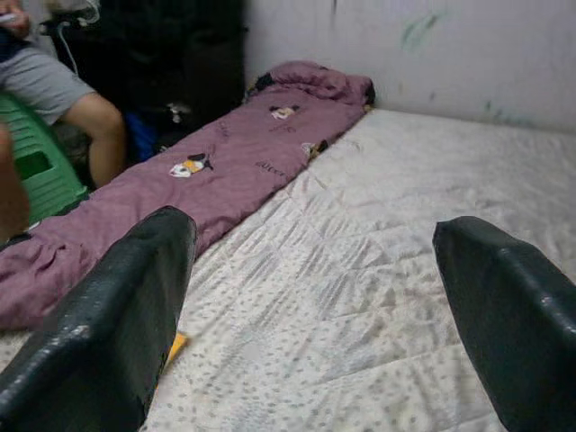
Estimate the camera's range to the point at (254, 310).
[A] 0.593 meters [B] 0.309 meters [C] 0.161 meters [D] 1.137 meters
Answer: A
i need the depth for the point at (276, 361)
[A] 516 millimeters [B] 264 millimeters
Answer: A
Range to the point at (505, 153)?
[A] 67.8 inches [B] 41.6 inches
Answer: B
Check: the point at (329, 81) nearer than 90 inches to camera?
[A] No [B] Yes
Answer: B
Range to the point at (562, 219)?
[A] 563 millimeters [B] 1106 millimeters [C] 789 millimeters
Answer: C
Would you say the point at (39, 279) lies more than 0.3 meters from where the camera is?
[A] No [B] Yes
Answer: B
